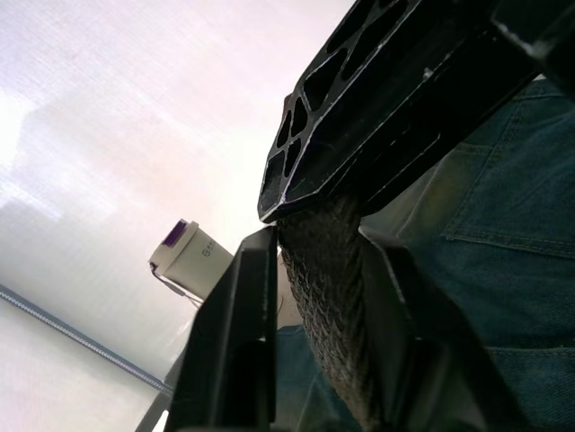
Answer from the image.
(1) distance from camera to the woven brown braided belt near (326, 297) (mm)? A rough figure will do.
Solution: approximately 86 millimeters
(2) Which is farther out, point (499, 87) or point (299, 184)?
Solution: point (299, 184)
(3) Depth ordering question: point (145, 23) in front of point (314, 387) relative to the camera?
Solution: no
(4) What's the camera depth reading for point (97, 300) (mm)? A rough figure will do.
Solution: approximately 706 millimeters
(5) distance camera point (125, 292)
Answer in mm. A rough figure will do.
Solution: approximately 727 millimeters
(6) Estimate depth: point (140, 382). Answer in mm. A rough figure will do.
Solution: approximately 683 millimeters
(7) Q: distance between the woven brown braided belt near (326, 297) and point (125, 292) (mm)? A rough figure will do.
Solution: approximately 740 millimeters
